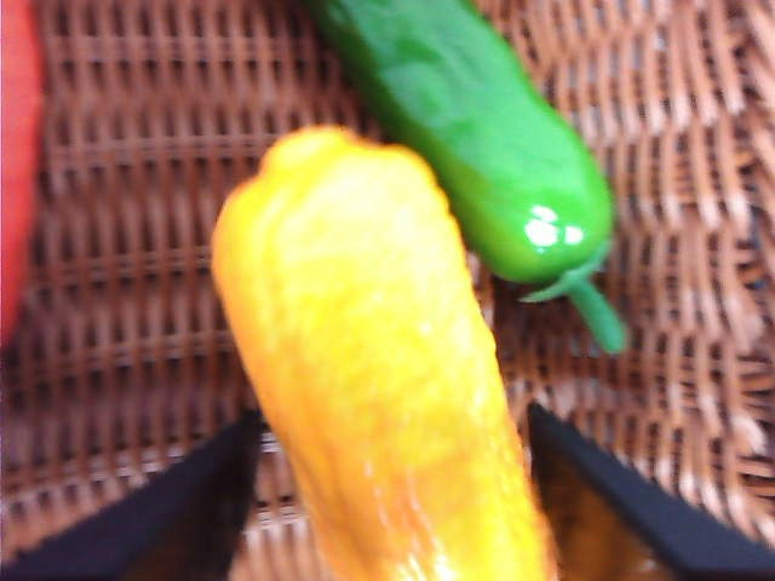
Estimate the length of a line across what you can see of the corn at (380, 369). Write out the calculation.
True span ≈ 4.3 cm
Endpoints: (262, 408), (491, 334)
Span in the image = √((491 − 262)² + (408 − 334)²) = 241 px
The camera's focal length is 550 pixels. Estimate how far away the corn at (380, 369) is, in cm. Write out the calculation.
Depth = focal length × true span / span in the image = 550 × 4.3 / 241 = 9.8 cm
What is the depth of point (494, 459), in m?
0.10
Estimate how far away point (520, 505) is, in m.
0.10
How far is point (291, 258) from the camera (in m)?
0.09
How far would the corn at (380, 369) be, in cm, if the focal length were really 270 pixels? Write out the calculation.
Depth = focal length × true span / span in the image = 270 × 4.3 / 241 = 4.8 cm
